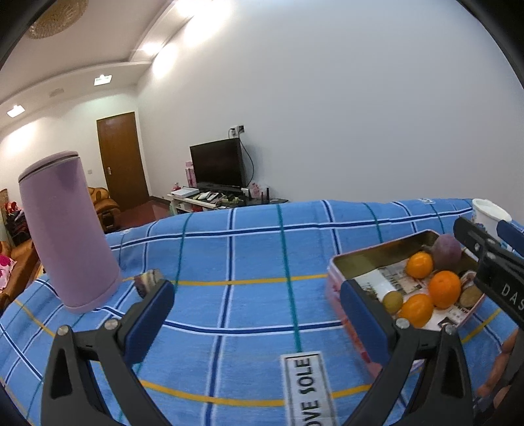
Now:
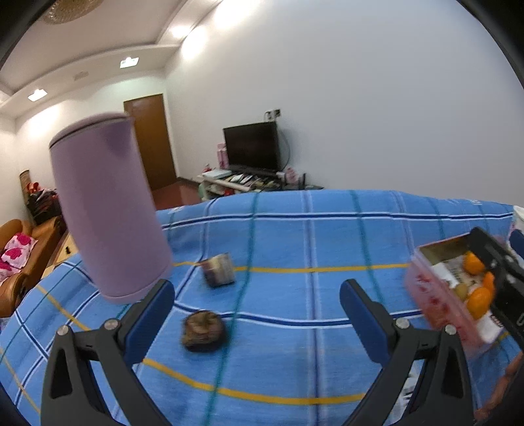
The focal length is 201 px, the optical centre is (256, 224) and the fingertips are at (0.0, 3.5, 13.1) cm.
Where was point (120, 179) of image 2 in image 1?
[71, 209]
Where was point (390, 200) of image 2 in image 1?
[318, 210]
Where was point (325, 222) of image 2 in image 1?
[246, 237]
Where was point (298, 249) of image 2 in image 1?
[220, 263]
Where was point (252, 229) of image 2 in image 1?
[181, 248]
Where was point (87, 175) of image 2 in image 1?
[48, 207]
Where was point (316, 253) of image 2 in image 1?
[235, 267]
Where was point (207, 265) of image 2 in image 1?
[139, 280]
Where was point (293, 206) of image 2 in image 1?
[220, 224]
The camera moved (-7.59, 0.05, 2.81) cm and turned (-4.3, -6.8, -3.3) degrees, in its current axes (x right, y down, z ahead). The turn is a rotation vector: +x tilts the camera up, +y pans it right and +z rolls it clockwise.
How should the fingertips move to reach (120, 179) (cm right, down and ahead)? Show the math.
In image 1: (71, 209)
Lens distortion: too large to triangulate
Estimated depth ≈ 18.0 cm
Right of the camera ≈ -14.9 cm
Down from the camera ≈ -5.0 cm
From the fingertips = (right, down, depth) − fingertips = (-14.9, -5.0, 18.0) − (0.0, 3.5, 13.1) = (-14.9, -8.5, 4.9) cm
Would the fingertips close on that exact spot? no
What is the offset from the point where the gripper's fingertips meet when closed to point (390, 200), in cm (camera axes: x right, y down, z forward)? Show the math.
In image 1: (318, 210)
Lens distortion: too large to triangulate
Estimated depth ≈ 26.6 cm
Right of the camera ≈ 21.3 cm
Down from the camera ≈ -3.9 cm
From the fingertips = (right, down, depth) − fingertips = (21.3, -3.9, 26.6) − (0.0, 3.5, 13.1) = (21.3, -7.4, 13.5) cm
Would the fingertips close on that exact spot? no
